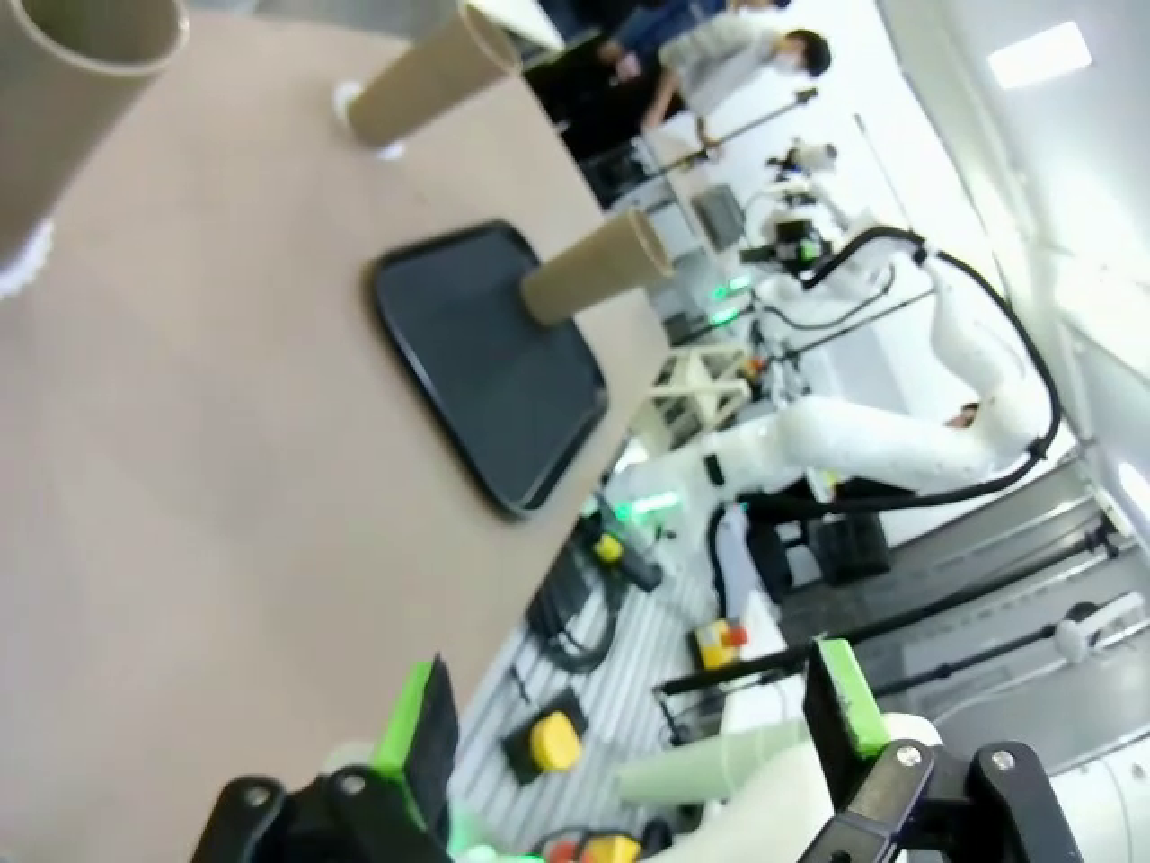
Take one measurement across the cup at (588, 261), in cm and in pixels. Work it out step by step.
Real size ≈ 6.8 cm
Endpoints: (580, 242), (604, 298)
Size in pixels = √((604 - 580)² + (298 - 242)²) = 61 px
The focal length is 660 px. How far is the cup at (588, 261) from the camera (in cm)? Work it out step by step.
Depth = focal length · real size / size in pixels = 660 · 6.8 / 61 = 73.6 cm
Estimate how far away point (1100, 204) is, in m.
2.457
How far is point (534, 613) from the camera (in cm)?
77.9
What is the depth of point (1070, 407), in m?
3.799
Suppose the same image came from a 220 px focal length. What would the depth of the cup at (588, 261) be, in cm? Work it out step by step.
Depth = focal length · real size / size in pixels = 220 · 6.8 / 61 = 24.5 cm
